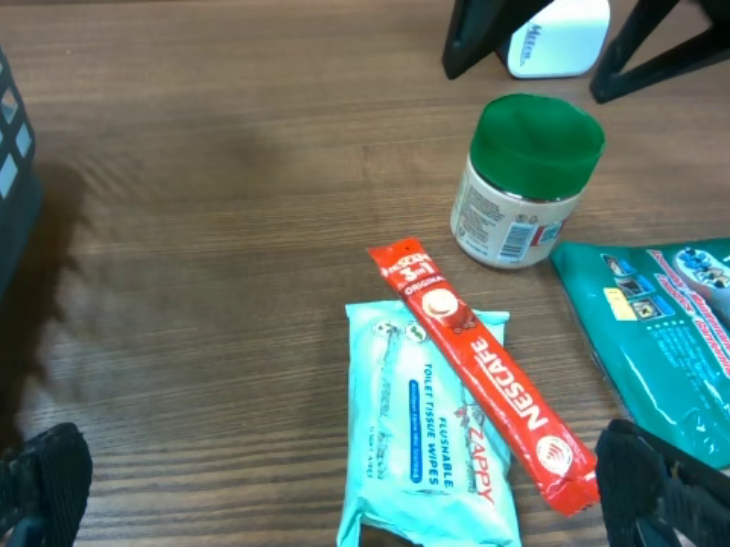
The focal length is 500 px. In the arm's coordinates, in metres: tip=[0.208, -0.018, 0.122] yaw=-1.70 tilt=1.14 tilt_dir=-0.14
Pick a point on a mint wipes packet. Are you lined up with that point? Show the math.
Mint wipes packet: at (429, 493)
Going straight down, the gripper lands: below the picture
Error right in the picture: about 0.037 m
Error up in the picture: about 0.021 m
Picture right, in the arm's axes = (cos(yaw), sin(yaw)) = (cos(-1.70), sin(-1.70)) = (-0.129, -0.992)
Picture up, in the arm's axes = (-sin(yaw), cos(yaw)) = (0.992, -0.129)
Move = error right * picture right + error up * picture up = 0.037 * (-0.129, -0.992) + 0.021 * (0.992, -0.129) = (0.016, -0.039) m
New position = tip + move = (0.208, -0.018) + (0.016, -0.039) = (0.224, -0.057) m
Length of the move = sqrt(0.016^2 + (-0.039)^2) = 0.042 m
Lined up (within 0.02 m)? 0.042 >= 0.02, so no
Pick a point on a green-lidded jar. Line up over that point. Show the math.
Green-lidded jar: at (537, 139)
Going straight down, the gripper lands: below the picture
Error right in the picture: about 0.100 m
Error up in the picture: about 0.181 m
Picture right, in the arm's axes = (cos(yaw), sin(yaw)) = (cos(-1.70), sin(-1.70)) = (-0.129, -0.992)
Picture up, in the arm's axes = (-sin(yaw), cos(yaw)) = (0.992, -0.129)
Move = error right * picture right + error up * picture up = 0.100 * (-0.129, -0.992) + 0.181 * (0.992, -0.129) = (0.167, -0.123) m
New position = tip + move = (0.208, -0.018) + (0.167, -0.123) = (0.375, -0.141) m
Length of the move = sqrt(0.167^2 + (-0.123)^2) = 0.207 m
Lined up before the move (within 0.02 m)? 0.207 >= 0.02, so no
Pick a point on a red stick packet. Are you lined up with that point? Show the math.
Red stick packet: at (554, 456)
Going straight down, the gripper lands: below the picture
Error right in the picture: about 0.088 m
Error up in the picture: about 0.036 m
Picture right, in the arm's axes = (cos(yaw), sin(yaw)) = (cos(-1.70), sin(-1.70)) = (-0.129, -0.992)
Picture up, in the arm's axes = (-sin(yaw), cos(yaw)) = (0.992, -0.129)
Move = error right * picture right + error up * picture up = 0.088 * (-0.129, -0.992) + 0.036 * (0.992, -0.129) = (0.024, -0.092) m
New position = tip + move = (0.208, -0.018) + (0.024, -0.092) = (0.232, -0.110) m
Length of the move = sqrt(0.024^2 + (-0.092)^2) = 0.095 m
Lined up (within 0.02 m)? 0.095 >= 0.02, so no
